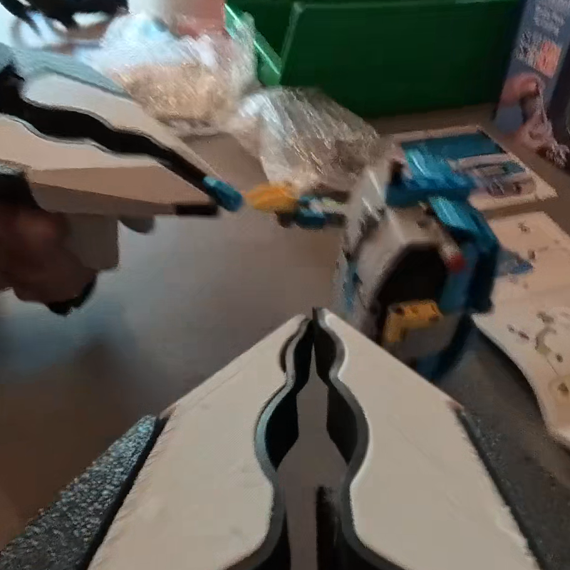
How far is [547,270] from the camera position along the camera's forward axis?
0.357 m

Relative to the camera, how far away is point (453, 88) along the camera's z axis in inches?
21.58

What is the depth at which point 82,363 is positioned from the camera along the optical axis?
29.3cm

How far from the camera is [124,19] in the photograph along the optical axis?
673 millimetres

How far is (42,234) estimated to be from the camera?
227 mm
